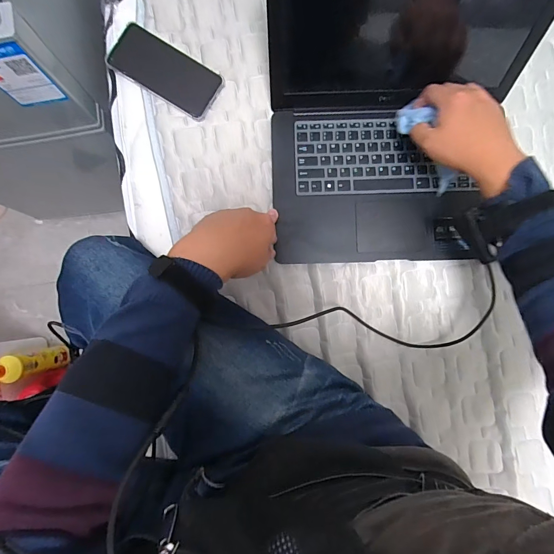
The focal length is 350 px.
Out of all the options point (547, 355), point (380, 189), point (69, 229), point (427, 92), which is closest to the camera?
point (547, 355)

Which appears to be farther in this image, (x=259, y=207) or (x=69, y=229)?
(x=69, y=229)

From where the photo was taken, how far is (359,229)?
0.525 metres

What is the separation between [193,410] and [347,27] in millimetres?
1045

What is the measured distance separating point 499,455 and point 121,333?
55.2 centimetres

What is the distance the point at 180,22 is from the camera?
0.545 meters

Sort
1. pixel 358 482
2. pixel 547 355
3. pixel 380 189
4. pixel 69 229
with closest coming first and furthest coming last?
1. pixel 358 482
2. pixel 547 355
3. pixel 380 189
4. pixel 69 229

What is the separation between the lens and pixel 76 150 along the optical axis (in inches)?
37.47

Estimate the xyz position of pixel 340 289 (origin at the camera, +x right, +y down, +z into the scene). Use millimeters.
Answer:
(98, 19, 543)

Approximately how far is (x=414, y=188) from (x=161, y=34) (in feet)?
1.489

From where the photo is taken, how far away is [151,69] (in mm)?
535

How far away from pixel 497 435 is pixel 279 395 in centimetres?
35.8

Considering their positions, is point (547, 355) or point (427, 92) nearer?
point (547, 355)

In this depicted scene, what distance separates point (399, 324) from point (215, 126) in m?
0.412

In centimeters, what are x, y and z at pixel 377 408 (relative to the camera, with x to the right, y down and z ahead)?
(12.4, 16.2, 43.6)

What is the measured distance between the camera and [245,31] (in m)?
0.548

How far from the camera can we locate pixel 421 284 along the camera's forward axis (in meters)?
0.533

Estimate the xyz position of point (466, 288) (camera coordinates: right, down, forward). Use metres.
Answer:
(0.286, 0.018, 0.534)

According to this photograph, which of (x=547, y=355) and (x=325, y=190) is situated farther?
(x=325, y=190)

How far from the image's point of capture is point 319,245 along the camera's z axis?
524 mm

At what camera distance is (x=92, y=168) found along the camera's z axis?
3.320 feet

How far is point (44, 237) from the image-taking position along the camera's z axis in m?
1.010

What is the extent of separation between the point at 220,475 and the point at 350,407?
0.535 feet
